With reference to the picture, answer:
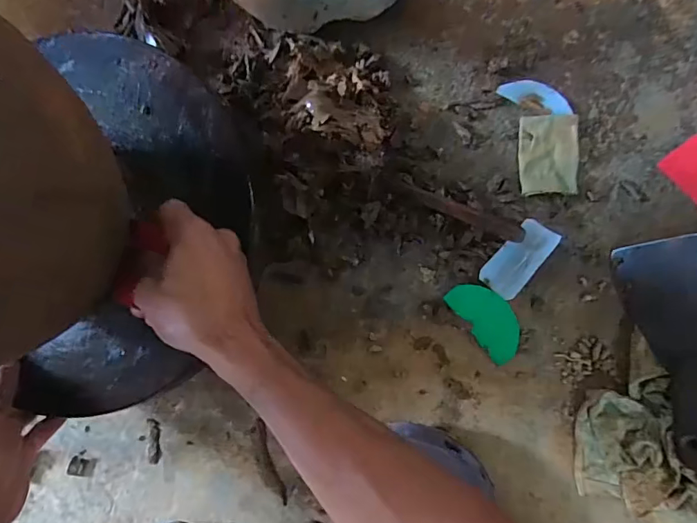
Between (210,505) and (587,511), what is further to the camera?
(210,505)

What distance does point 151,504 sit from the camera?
50.5 cm

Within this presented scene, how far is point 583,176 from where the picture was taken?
455 mm

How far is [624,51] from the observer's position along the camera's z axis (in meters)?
0.456

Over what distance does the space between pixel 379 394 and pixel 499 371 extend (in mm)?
118

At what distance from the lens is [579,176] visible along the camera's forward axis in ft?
1.488

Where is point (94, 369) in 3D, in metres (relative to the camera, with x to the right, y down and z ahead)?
(-0.225, 0.095, 0.424)

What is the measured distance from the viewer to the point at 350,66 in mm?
486

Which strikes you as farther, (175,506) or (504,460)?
(175,506)

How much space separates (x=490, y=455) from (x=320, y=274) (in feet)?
0.778

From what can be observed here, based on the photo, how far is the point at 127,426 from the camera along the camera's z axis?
51.1 cm

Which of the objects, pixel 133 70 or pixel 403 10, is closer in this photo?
pixel 133 70

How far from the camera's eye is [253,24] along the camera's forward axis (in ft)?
1.682

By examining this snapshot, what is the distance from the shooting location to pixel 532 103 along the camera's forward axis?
1.527 feet

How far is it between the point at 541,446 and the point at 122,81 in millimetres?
510

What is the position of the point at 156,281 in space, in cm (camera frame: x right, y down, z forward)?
(-13.2, 1.4, 32.9)

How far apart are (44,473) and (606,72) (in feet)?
2.335

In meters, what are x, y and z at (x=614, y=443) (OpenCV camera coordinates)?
(0.235, 0.161, 0.424)

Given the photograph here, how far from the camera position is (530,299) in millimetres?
455

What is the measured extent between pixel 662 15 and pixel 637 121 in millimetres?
104

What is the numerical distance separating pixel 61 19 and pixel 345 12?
1.142 ft
